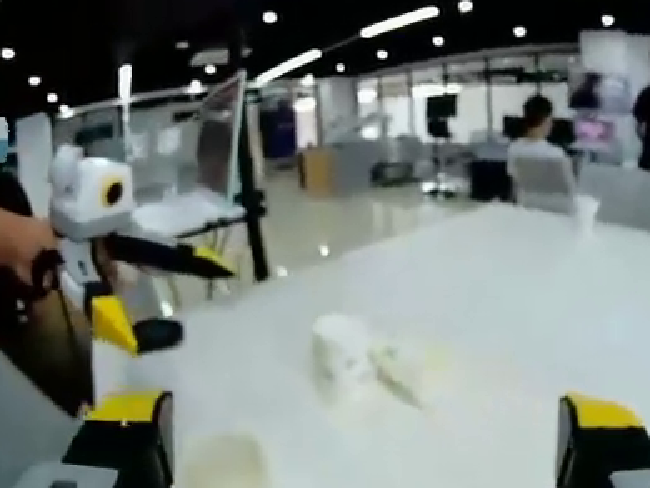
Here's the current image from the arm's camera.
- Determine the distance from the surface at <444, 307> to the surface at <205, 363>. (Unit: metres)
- Around 0.395 metres.
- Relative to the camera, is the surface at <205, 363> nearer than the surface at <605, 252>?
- Yes.
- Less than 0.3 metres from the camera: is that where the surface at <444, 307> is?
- No.
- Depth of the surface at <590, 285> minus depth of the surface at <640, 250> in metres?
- Around -0.098 metres.
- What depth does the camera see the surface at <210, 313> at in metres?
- Around 0.614 metres.
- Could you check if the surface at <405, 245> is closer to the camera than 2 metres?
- Yes.
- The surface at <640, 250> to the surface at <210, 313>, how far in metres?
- Around 1.032 metres.
